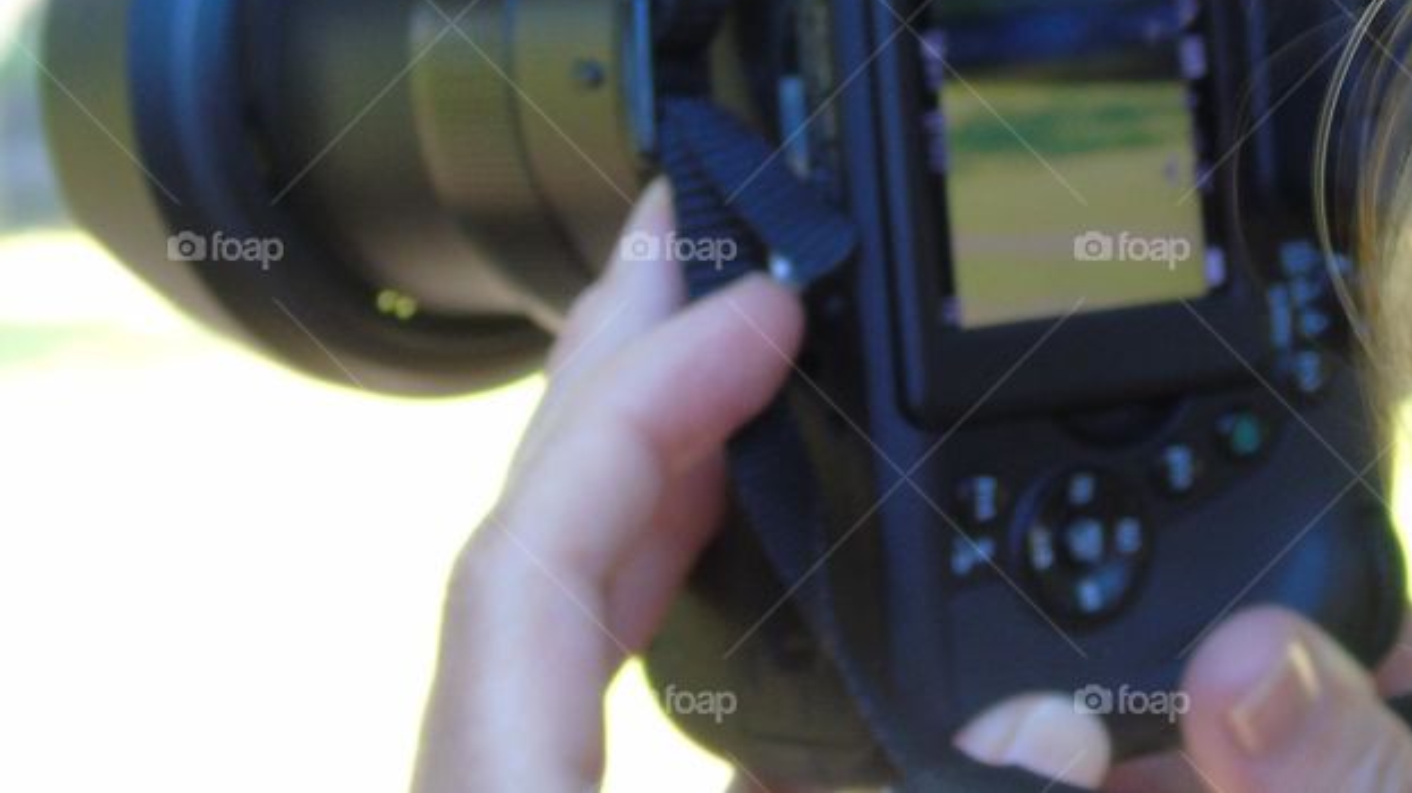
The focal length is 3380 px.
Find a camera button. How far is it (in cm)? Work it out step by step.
Pixel: (1084, 542)
Edge pixels: (1079, 617), (1091, 470)
Size in the image = sqrt((1091 - 1079)**2 + (617 - 470)**2) = 147 px
Actual size ~ 1.9 cm
Distance from the camera = focal length * actual size / size in the image = 3380 * 1.9 / 147 = 43.7 cm
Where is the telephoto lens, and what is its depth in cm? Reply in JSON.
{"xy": [375, 57], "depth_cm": 48.0}
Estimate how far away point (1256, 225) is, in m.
0.437
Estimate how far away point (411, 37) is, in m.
0.473
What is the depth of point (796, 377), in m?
0.420
